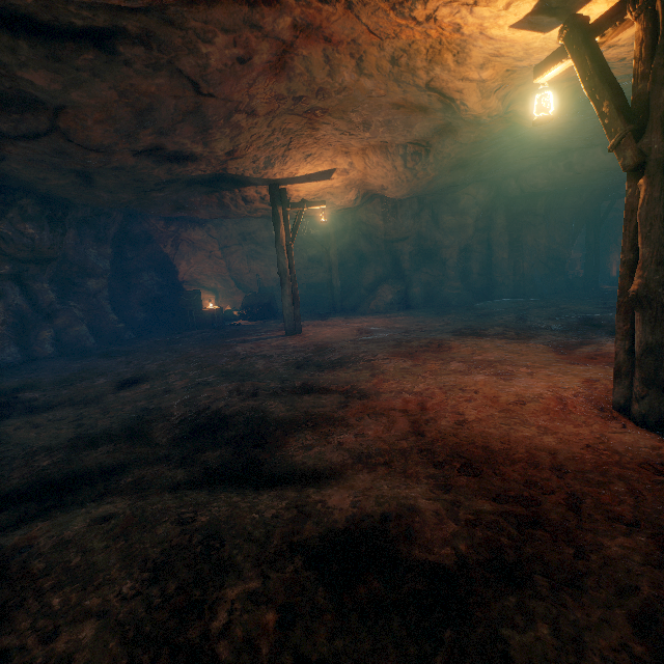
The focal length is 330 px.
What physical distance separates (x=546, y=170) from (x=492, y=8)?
10692mm

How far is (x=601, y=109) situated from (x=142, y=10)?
5335mm

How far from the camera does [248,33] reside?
4.87 m

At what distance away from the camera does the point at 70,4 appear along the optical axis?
364cm

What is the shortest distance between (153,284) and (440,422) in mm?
16201

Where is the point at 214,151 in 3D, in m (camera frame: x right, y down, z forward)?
(-2.76, -4.22, 7.78)

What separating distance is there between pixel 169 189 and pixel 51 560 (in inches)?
391

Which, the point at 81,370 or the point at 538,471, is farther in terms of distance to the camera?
the point at 81,370

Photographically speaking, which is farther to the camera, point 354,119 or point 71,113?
point 354,119

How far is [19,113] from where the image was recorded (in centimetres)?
520

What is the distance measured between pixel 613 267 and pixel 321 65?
21032mm

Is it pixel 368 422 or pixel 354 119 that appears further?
pixel 354 119

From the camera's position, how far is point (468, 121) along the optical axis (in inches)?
287

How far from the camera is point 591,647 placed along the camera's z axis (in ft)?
4.95

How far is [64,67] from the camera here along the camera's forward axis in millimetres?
4555

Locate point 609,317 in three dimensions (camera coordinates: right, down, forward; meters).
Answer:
(7.11, -0.36, 8.50)

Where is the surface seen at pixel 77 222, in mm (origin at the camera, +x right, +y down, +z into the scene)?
(-9428, -4052, 12289)

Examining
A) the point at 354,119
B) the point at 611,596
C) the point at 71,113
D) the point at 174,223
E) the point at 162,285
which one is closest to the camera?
the point at 611,596

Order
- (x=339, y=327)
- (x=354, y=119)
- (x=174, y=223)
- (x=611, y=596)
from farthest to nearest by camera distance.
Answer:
(x=174, y=223), (x=339, y=327), (x=354, y=119), (x=611, y=596)

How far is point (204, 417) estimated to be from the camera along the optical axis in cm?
457

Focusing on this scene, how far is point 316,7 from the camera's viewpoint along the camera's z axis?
4.55m

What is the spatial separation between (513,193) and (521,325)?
8597mm

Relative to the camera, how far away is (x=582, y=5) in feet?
12.7
